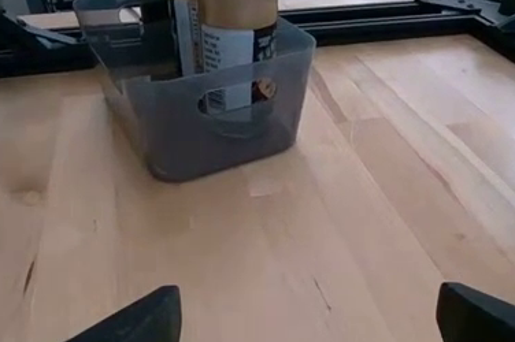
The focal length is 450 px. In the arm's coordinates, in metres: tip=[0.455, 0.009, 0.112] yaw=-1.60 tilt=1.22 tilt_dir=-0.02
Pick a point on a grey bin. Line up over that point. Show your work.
Grey bin: at (204, 99)
Where the gripper would land: below the image
Error right in the image: about -0.053 m
Error up in the image: about 0.213 m
Image right, in the arm's axes = (cos(yaw), sin(yaw)) = (cos(-1.60), sin(-1.60)) = (-0.029, -1.000)
Image up, in the arm's axes = (-sin(yaw), cos(yaw)) = (1.000, -0.029)
Move = error right * image right + error up * image up = -0.053 * (-0.029, -1.000) + 0.213 * (1.000, -0.029) = (0.215, 0.047) m
New position = tip + move = (0.455, 0.009) + (0.215, 0.047) = (0.670, 0.056) m
Length of the move = sqrt(0.215^2 + 0.047^2) = 0.220 m
Lined up before moving (within 0.02 m)? 0.220 >= 0.02, so no
